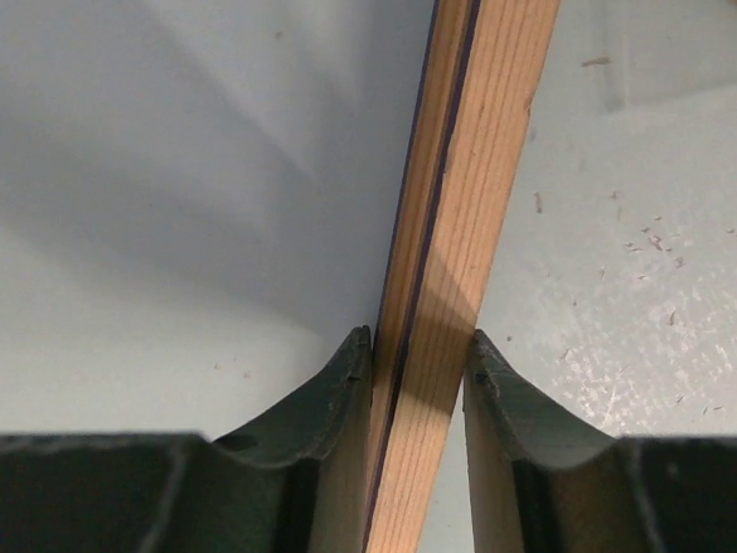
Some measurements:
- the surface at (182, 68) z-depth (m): 0.12
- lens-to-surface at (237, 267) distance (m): 0.14
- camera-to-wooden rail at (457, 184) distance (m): 0.11
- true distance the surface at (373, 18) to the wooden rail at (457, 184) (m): 0.04
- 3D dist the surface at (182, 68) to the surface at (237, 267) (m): 0.05
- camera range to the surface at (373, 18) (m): 0.12
